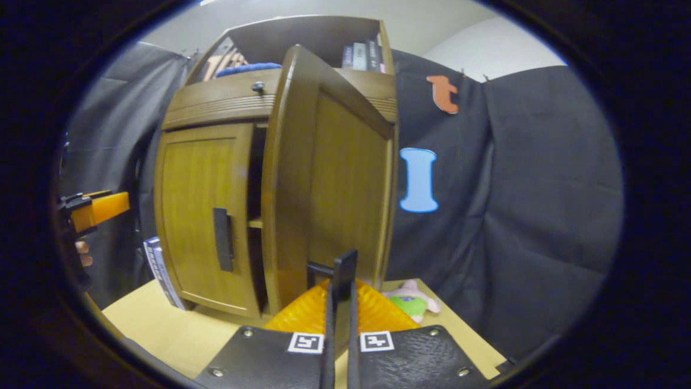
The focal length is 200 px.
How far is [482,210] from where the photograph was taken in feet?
2.37

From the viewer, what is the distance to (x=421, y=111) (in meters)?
0.73

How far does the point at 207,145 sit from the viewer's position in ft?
0.92

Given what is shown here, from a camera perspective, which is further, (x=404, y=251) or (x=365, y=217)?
(x=404, y=251)

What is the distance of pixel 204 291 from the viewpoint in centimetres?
30.0

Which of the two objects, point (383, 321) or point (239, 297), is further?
point (239, 297)

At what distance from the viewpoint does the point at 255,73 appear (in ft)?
0.93

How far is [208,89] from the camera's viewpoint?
0.27m

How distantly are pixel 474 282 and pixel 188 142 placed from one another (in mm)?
1204

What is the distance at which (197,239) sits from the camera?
0.29 metres

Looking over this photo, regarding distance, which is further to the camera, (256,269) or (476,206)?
(476,206)

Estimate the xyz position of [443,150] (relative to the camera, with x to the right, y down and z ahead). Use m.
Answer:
(0.423, -0.219, 0.725)

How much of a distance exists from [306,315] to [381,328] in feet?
0.14

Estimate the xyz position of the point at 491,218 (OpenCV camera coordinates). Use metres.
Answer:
(0.673, 0.113, 0.684)

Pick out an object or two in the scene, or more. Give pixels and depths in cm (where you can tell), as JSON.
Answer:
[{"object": "flat box", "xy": [159, 270]}, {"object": "plush toy", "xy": [408, 300], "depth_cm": 42.7}, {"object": "table", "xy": [168, 335]}]

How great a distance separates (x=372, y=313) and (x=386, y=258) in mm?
267

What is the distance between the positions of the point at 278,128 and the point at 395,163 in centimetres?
24.9

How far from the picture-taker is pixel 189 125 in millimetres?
265
